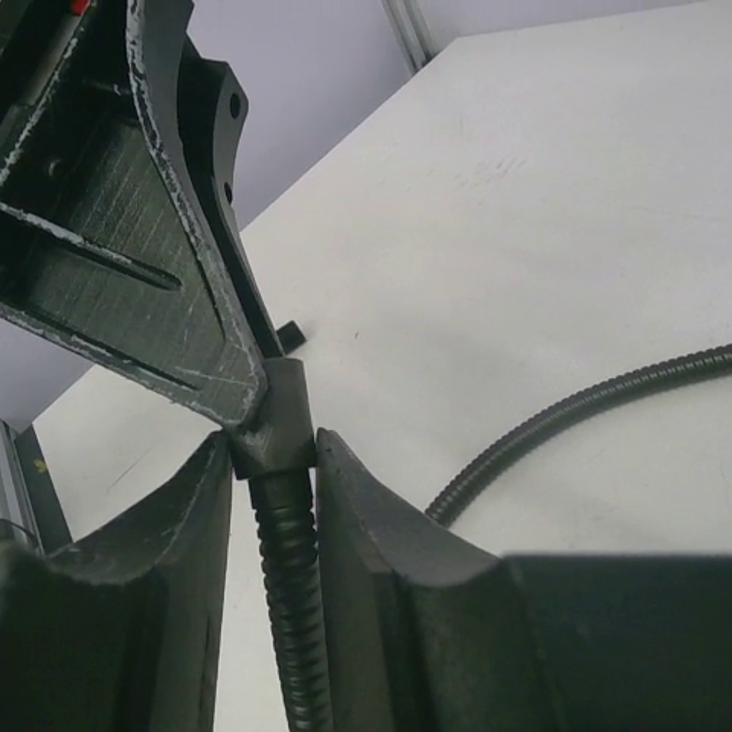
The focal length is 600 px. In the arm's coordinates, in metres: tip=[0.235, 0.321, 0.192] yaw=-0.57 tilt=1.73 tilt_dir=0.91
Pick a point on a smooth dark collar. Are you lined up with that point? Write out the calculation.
Smooth dark collar: at (288, 427)
Where the gripper would land if lowered vertically: (275, 444)
Gap right in the image: about 0.010 m
Gap up in the image: about -0.008 m, after correcting for the viewing angle (in raw pixels, the point is above the landing spot)
Image right, in the arm's axes = (cos(yaw), sin(yaw)) = (cos(-0.57), sin(-0.57)) = (0.842, -0.540)
Image up, in the arm's axes = (-sin(yaw), cos(yaw)) = (0.540, 0.842)
Move = gap right * image right + gap up * image up = 0.010 * (0.842, -0.540) + (-0.008) * (0.540, 0.842) = (0.004, -0.012) m
Goal = tip + move = (0.235, 0.321) + (0.004, -0.012) = (0.239, 0.309) m
Distance to move = sqrt(0.004^2 + (-0.012)^2) = 0.013 m
Lined up (within 0.02 m)? 0.013 < 0.02, so yes
